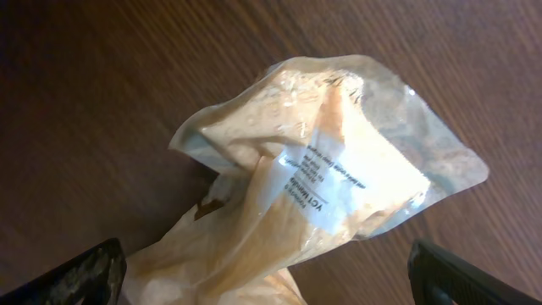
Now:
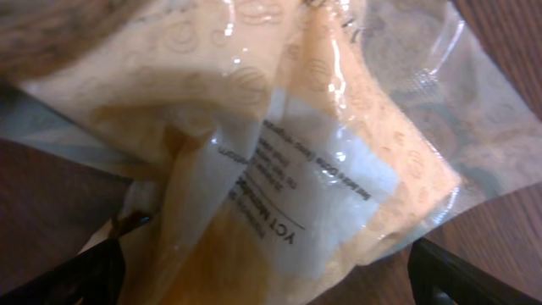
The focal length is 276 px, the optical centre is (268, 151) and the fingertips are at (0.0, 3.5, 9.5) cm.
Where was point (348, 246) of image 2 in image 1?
[352, 216]
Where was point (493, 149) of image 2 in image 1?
[445, 163]
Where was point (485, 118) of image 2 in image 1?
[436, 144]
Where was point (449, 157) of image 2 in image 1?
[420, 167]
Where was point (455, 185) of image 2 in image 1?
[426, 186]
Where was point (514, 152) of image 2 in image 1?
[459, 166]
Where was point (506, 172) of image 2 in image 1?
[456, 178]
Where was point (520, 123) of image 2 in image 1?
[456, 148]
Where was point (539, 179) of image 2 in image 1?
[477, 183]
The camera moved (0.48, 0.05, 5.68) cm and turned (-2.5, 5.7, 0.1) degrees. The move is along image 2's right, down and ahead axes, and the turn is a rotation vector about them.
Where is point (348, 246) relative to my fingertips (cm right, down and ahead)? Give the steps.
Match in image 1: (352, 216)
Lens distortion: small
Without the rotation = (352, 216) rotated by (2.5, -5.7, -0.1) degrees = (322, 202)
Shift in y = 202 - 246 = -44 px
Pixels from centre = 202 - 151 = 51 px
Depth = (focal length * move down - pixels from centre * move ahead) / shift = (276 * 0.05 - 51 * 5.68) / (-44) = (13.8 - 289.68) / (-44) = -275.88 / (-44) = 6.3 cm
Right of the camera = (x - centre x) * depth / focal length = (348 - 268) * 6.3 / 276 = 1.8 cm
Down from the camera = (y - centre y) * depth / focal length = (246 - 151) * 6.3 / 276 = 2.2 cm
Offset = (right, down, depth) - fingertips = (1.8, 2.2, 6.3) - (0.0, 3.5, 9.5) = (1.8, -1.3, -3.2) cm
Between the fingers? no
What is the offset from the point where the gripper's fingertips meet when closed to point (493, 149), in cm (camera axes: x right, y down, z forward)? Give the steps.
Match in image 1: (445, 163)
Lens distortion: small
Without the rotation = (445, 163) rotated by (2.5, -5.7, -0.1) degrees = (408, 150)
Shift in x = 408 - 493 = -85 px
Pixels from centre = 408 - 268 = 140 px
Depth = (focal length * move right - pixels from centre * move ahead) / shift = (276 * 0.48 - 140 * 5.68) / (-85) = (132.48 - 795.2) / (-85) = -662.72 / (-85) = 7.8 cm
Right of the camera = (x - centre x) * depth / focal length = (493 - 268) * 7.8 / 276 = 6.4 cm
Down from the camera = (y - centre y) * depth / focal length = (149 - 151) * 7.8 / 276 = -0.1 cm
Offset = (right, down, depth) - fingertips = (6.4, -0.1, 7.8) - (0.0, 3.5, 9.5) = (6.4, -3.6, -1.7) cm
Between the fingers? no
